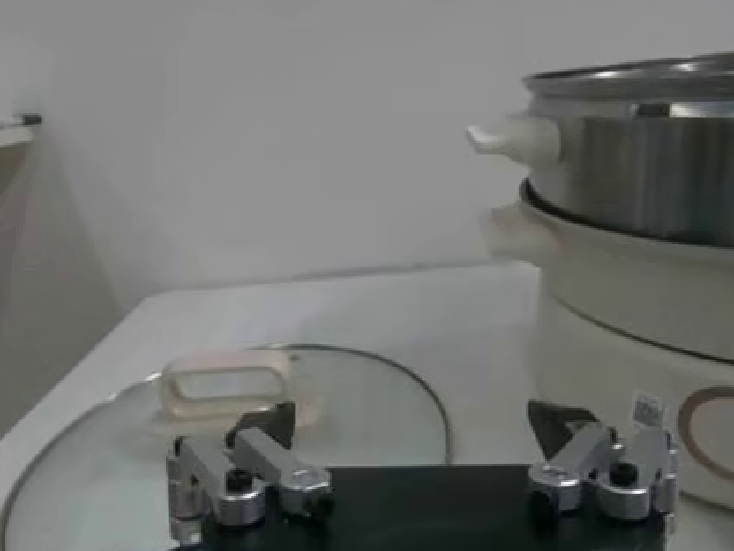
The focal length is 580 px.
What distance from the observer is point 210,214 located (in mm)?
686

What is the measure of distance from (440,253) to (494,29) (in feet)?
0.827

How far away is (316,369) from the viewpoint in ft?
1.582

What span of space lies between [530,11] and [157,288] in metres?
0.530

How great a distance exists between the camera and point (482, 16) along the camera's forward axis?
0.602 metres

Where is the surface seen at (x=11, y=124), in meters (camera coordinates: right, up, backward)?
(-0.384, 0.163, -0.632)

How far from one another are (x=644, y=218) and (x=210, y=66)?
510 mm

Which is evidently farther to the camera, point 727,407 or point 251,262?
point 251,262

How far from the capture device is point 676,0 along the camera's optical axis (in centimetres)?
58.9

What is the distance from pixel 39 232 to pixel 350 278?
37.6 centimetres

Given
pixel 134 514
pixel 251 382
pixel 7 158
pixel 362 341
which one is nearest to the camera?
pixel 134 514

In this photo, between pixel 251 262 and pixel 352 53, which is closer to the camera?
pixel 352 53

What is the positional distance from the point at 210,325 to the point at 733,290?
0.476 m

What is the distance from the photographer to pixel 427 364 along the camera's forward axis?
477 mm

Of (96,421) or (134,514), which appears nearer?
(134,514)

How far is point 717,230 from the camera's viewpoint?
0.246 m

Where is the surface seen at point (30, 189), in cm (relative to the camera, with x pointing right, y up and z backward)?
(-39.2, 10.0, -68.4)

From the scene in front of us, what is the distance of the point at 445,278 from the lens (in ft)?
2.150

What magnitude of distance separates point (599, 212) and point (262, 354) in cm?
21.7

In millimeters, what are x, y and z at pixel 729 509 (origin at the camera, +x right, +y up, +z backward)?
(189, -122, -294)

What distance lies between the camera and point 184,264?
2.319 ft

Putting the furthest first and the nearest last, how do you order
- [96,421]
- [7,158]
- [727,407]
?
1. [7,158]
2. [96,421]
3. [727,407]

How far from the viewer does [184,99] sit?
644 mm
